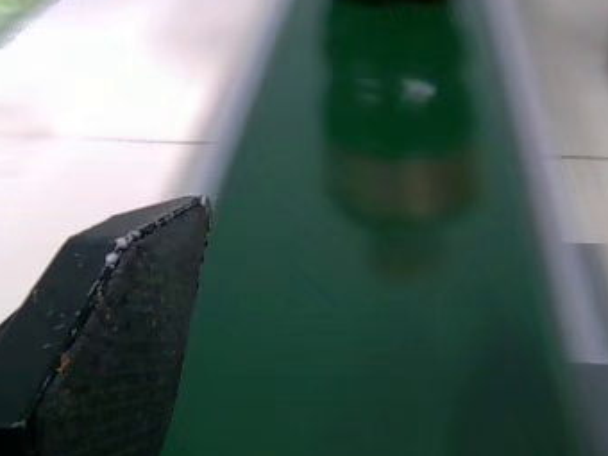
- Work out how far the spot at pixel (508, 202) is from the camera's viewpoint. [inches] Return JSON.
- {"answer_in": 6.8}
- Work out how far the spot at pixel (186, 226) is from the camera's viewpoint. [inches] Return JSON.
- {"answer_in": 3.8}
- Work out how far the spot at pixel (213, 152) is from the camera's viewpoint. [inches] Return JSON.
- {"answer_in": 8.0}
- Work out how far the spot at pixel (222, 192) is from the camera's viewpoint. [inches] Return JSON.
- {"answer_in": 7.2}
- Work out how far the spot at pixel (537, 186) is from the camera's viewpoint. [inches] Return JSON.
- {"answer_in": 7.0}
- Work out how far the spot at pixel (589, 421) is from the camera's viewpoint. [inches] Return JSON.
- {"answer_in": 4.9}
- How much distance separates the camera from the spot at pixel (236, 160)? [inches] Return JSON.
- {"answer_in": 7.6}
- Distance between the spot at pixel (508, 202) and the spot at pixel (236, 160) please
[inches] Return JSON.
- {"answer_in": 2.9}
